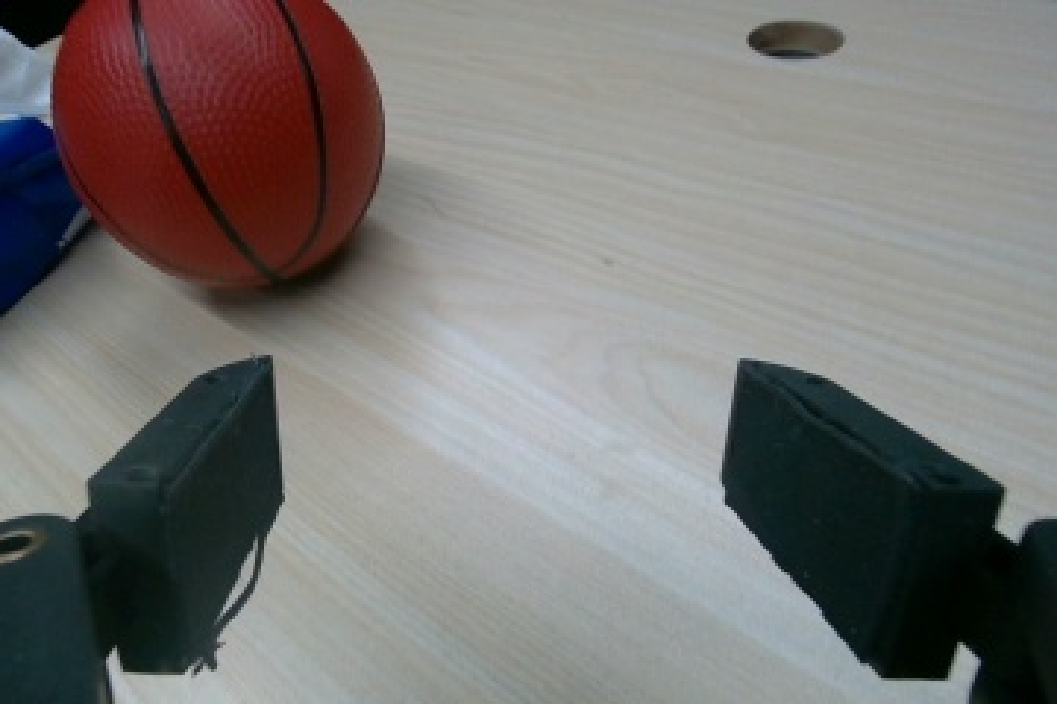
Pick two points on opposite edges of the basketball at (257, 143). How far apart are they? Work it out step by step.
Actual span ≈ 11.4 cm
Edge pixels: (57, 143), (383, 143)
Span in the image = 383 - 57 = 326 px
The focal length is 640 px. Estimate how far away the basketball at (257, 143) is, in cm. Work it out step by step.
Depth = focal length * actual span / span in the image = 640 * 11.4 / 326 = 22.4 cm
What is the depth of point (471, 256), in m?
0.281
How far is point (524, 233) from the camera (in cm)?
28.5
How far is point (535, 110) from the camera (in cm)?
35.4
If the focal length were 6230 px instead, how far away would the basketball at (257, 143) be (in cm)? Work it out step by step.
Depth = focal length * actual span / span in the image = 6230 * 11.4 / 326 = 217.9 cm
